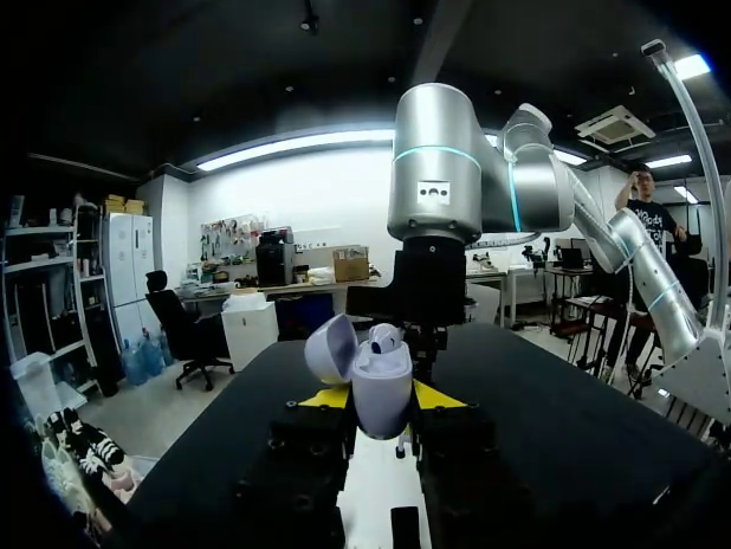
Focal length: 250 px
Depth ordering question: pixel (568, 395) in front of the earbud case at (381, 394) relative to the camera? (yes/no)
No
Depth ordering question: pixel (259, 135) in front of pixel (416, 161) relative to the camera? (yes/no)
No
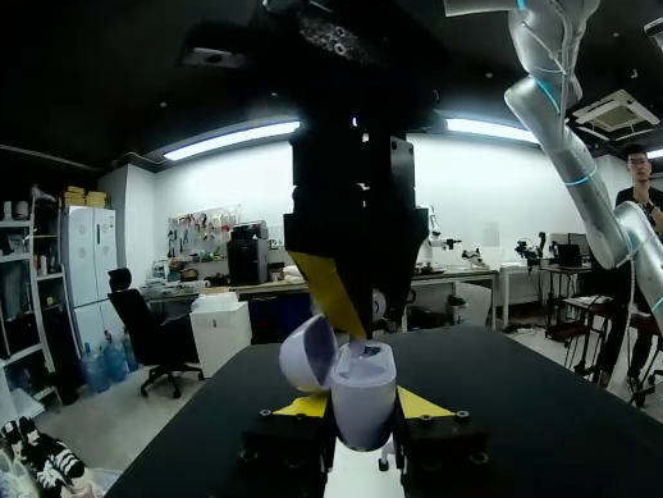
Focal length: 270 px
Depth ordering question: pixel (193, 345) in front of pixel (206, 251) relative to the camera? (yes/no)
Yes
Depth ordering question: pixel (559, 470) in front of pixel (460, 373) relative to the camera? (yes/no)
Yes
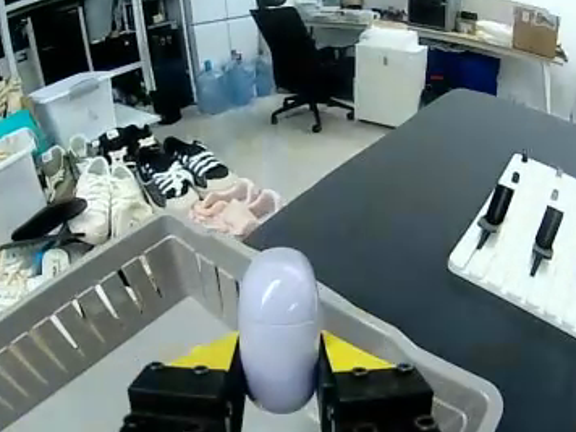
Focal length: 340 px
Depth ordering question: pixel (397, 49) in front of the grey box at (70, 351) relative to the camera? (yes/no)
No
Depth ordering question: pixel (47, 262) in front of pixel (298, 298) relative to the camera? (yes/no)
No
